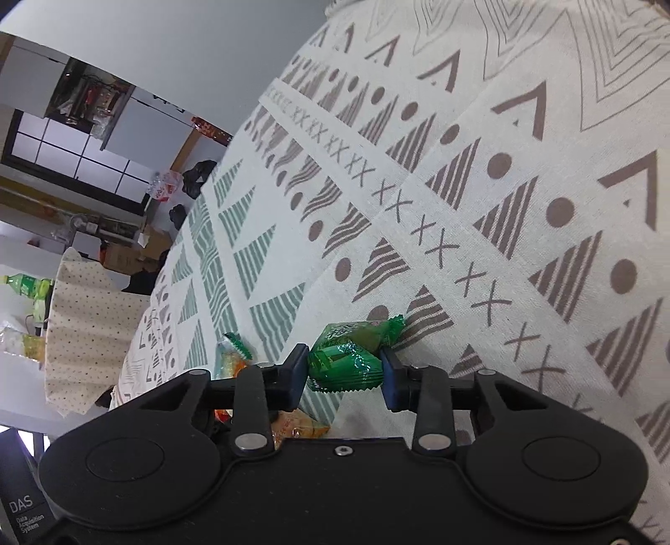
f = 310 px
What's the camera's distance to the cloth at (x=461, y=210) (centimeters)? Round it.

17 centimeters

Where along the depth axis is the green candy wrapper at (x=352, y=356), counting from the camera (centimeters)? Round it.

13 centimeters

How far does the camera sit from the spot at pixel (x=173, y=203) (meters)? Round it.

2.11 meters

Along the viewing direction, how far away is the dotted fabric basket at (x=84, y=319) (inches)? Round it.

28 inches

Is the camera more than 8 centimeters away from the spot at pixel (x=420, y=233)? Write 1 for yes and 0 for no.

1

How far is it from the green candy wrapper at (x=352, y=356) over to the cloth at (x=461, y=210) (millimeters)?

108 millimeters

